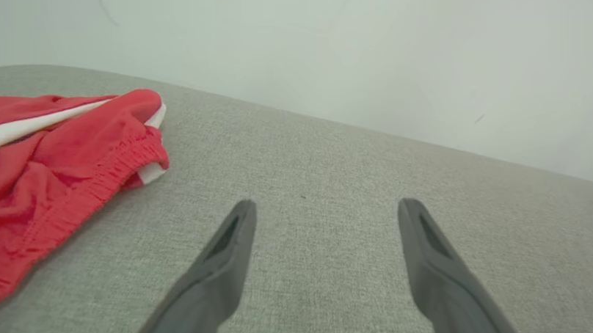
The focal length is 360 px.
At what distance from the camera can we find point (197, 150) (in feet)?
0.844

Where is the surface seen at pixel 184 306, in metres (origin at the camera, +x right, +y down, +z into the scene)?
(-0.022, 0.027, 0.071)

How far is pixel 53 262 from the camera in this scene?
16.0cm

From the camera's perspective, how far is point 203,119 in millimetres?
304

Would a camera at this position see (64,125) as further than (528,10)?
No

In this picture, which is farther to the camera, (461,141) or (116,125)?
(461,141)

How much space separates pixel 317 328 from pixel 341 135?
8.62 inches

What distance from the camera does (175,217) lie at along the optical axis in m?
0.196

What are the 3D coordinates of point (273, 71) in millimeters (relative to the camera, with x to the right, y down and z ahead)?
(-34, -136, 523)

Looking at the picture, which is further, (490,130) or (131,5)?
(490,130)

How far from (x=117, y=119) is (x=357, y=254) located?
0.502ft

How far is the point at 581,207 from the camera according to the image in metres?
0.334

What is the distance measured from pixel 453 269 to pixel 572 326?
0.594 feet

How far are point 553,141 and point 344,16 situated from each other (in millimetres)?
416

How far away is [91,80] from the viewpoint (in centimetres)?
34.1

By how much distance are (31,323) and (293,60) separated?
0.443m

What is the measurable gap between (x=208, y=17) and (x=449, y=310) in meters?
0.501

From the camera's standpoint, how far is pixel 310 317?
0.162 meters

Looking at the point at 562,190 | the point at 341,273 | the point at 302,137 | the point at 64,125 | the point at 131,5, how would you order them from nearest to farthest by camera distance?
the point at 341,273, the point at 64,125, the point at 302,137, the point at 562,190, the point at 131,5

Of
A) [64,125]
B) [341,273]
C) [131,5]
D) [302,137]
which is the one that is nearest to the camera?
[341,273]

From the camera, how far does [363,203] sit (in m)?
0.242

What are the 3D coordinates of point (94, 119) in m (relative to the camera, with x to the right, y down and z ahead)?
(-0.119, -0.027, 0.217)

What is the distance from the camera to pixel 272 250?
0.190 meters
